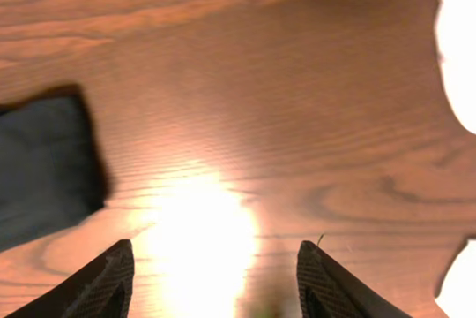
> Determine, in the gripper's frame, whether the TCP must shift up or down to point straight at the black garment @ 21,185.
down
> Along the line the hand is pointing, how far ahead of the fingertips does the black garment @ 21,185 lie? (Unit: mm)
172mm
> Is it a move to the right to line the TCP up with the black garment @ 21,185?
no
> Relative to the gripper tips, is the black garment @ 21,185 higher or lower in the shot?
higher
